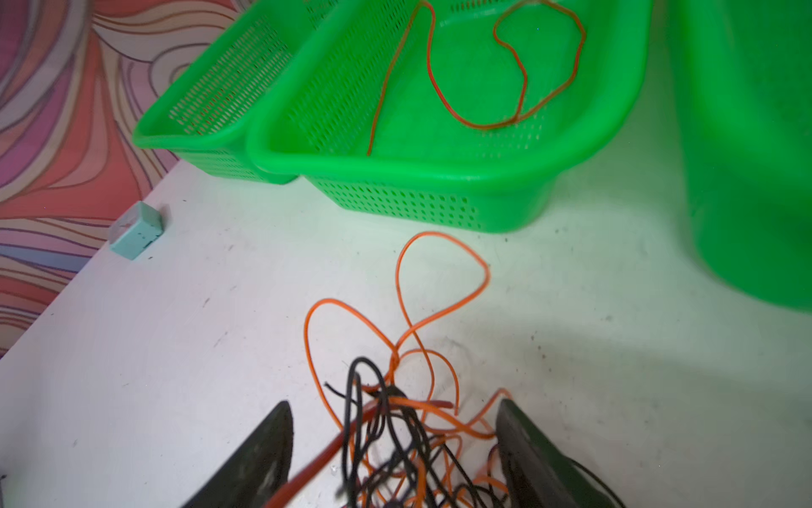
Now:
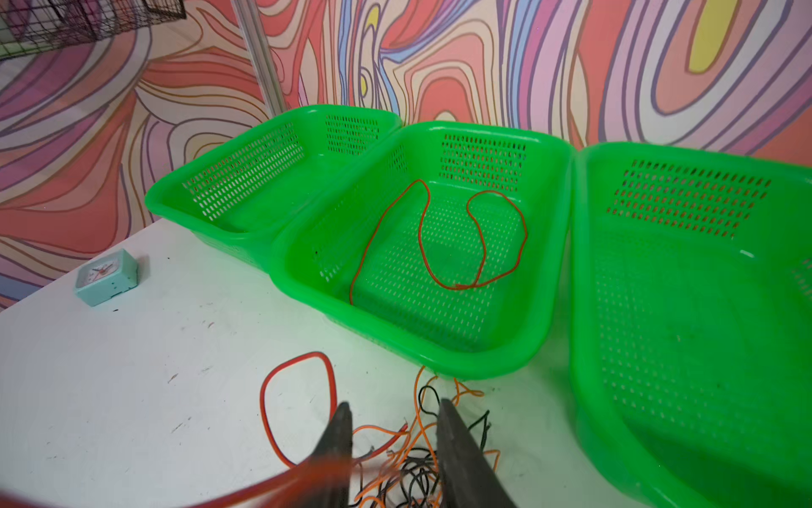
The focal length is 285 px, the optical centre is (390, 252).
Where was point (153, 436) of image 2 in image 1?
[199, 353]
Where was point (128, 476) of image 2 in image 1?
[185, 389]
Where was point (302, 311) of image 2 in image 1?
[316, 210]
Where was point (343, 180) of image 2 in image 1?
[321, 36]
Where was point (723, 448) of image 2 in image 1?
out of view
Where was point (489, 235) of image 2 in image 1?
[530, 57]
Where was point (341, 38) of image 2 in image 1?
out of view
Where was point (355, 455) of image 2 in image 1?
[395, 334]
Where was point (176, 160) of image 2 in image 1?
hidden
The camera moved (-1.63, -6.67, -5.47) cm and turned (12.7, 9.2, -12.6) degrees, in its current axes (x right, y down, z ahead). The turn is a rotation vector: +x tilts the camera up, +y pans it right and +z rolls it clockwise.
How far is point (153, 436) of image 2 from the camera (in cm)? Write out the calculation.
Match in image 1: (199, 353)
Lens distortion: small, but non-square pixels can throw off triangulation
Depth ≈ 27.1 cm
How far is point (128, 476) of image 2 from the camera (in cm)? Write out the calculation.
Match in image 1: (185, 389)
Lens distortion: small, but non-square pixels can throw off triangulation
Depth ≈ 25.0 cm
